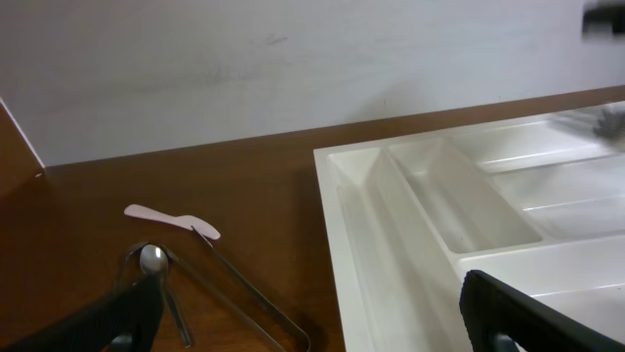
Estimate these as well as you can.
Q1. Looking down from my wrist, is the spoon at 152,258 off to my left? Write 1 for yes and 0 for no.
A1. 1

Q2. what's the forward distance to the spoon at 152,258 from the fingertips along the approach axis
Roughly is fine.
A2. 20 cm.

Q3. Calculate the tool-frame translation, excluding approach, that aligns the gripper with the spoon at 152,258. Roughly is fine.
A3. 17 cm to the left, then 16 cm down.

